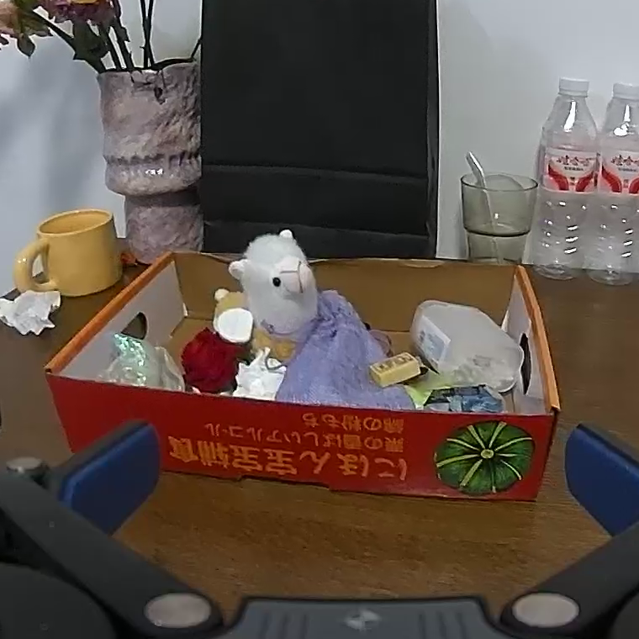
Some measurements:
### To switch this shot from landscape to portrait, suppose you rotate it a quarter turn to the left, counterclockwise. Would the alpaca then sit below or above the mug?
a. below
b. above
b.

### If someone said the tissue is to the right of the alpaca in this photo, would they be wrong?
a. yes
b. no
a.

### Relative to the mug, is steering to the right a move toward or away from it?
a. toward
b. away from
b.

### To slip past the tissue without contact, should the gripper travel along the right or left part of the frame?
a. right
b. left
a.

